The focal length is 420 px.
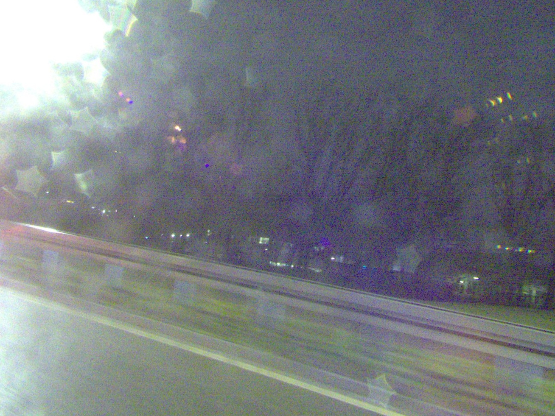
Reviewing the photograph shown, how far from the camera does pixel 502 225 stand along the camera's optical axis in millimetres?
48122

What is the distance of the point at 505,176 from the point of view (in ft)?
227

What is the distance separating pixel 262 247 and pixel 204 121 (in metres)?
30.8

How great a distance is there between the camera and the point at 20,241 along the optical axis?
665 cm

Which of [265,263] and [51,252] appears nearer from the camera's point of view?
[51,252]

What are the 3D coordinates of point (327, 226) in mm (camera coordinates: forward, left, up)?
(49462, -5798, -2048)

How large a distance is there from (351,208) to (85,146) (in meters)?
35.2

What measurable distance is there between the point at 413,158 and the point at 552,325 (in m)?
36.5

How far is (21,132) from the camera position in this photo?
33.5 m

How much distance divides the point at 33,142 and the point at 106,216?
14.9 m

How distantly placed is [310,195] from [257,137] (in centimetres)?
1189

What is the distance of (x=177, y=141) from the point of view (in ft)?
146

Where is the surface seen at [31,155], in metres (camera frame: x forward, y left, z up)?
(33.39, 20.05, 4.12)

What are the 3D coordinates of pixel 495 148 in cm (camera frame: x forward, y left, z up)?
(6521, -3307, 874)

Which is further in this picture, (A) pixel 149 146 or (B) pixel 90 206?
(B) pixel 90 206

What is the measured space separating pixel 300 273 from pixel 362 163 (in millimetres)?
30599

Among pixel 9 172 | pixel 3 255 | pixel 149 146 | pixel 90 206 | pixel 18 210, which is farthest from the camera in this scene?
pixel 90 206

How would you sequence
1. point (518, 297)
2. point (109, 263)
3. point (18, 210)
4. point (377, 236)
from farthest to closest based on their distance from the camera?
point (518, 297) → point (377, 236) → point (18, 210) → point (109, 263)

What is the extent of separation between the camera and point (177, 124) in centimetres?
6030

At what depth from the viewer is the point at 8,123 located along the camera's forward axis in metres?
34.5

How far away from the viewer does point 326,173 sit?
66156 millimetres

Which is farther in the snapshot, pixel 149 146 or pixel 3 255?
pixel 149 146

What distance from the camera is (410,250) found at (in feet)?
148
